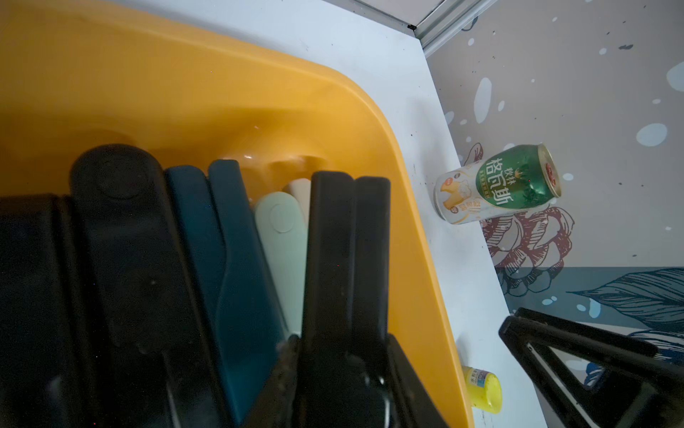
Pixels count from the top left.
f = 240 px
depth offset point (607, 175) relative to point (293, 245) (cm) ... 17.4
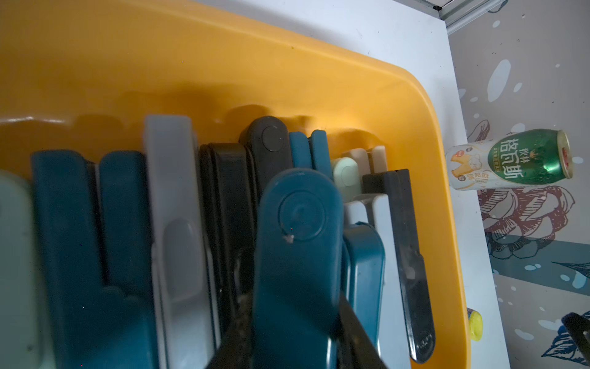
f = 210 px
depth offset point (494, 324) relative to point (260, 129) (cm) ... 24.2
